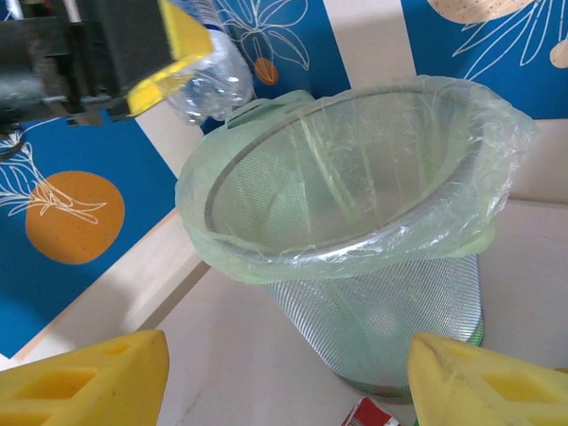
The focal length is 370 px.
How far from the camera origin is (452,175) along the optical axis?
0.25 m

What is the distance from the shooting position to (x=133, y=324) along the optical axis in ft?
2.42

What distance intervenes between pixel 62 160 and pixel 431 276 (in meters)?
0.59

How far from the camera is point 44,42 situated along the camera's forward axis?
0.19 meters

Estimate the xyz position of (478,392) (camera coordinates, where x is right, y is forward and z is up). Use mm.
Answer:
(33, 63, -31)

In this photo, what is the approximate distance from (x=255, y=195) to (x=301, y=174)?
0.07 m

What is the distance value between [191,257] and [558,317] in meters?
0.65

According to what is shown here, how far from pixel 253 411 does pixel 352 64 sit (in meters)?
0.56

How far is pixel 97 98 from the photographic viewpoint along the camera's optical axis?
0.679 feet

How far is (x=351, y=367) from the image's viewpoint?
0.39 m

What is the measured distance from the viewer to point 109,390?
6.4cm

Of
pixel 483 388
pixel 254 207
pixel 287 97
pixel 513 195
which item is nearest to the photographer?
pixel 483 388

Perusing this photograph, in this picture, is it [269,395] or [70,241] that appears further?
[70,241]

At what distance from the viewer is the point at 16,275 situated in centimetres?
58.2

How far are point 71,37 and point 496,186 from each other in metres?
0.29

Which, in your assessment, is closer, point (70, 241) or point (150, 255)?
point (70, 241)

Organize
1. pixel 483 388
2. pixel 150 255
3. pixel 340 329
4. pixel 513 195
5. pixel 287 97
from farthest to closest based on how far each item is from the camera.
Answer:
1. pixel 150 255
2. pixel 287 97
3. pixel 513 195
4. pixel 340 329
5. pixel 483 388

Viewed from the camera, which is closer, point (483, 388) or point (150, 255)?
point (483, 388)

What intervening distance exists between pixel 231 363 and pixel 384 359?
0.943 ft

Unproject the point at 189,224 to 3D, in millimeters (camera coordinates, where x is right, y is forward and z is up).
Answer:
(-84, 333, -11)

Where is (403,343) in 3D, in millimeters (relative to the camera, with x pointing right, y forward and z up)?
(110, 340, -120)

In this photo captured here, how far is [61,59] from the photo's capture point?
0.19 m

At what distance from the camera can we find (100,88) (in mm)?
206
